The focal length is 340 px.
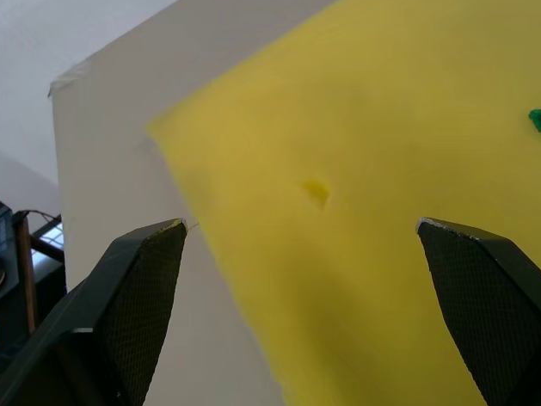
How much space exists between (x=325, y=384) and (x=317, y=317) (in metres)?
0.028

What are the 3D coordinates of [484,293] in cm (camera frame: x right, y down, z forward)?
(4.5, 1.9, 7.0)

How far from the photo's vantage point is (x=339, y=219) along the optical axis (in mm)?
179

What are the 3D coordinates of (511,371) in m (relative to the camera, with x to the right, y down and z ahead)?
(0.045, 0.031, 0.062)

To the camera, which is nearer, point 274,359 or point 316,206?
point 274,359

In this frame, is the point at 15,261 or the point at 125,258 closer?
the point at 125,258

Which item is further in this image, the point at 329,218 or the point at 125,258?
the point at 329,218

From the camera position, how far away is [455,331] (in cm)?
8.1

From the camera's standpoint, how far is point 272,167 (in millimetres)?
220

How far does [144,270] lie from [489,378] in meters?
0.074

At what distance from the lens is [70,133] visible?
1.252 feet

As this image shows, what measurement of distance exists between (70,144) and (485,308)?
410mm

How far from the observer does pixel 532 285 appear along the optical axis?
6.1 centimetres

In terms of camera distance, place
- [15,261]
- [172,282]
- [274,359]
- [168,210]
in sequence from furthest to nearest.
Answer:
[15,261]
[168,210]
[274,359]
[172,282]

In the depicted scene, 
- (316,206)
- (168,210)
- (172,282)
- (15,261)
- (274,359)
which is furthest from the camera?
(15,261)

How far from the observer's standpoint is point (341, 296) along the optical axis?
0.150m

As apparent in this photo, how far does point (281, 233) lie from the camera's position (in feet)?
0.616

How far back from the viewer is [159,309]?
7.7 centimetres

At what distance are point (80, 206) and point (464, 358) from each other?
0.307m

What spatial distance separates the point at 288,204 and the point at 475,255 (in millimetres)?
130

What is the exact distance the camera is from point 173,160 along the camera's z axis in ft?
0.867

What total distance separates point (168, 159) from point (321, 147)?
12.6 cm

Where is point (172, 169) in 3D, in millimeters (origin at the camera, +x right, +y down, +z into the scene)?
(-77, -27, 259)
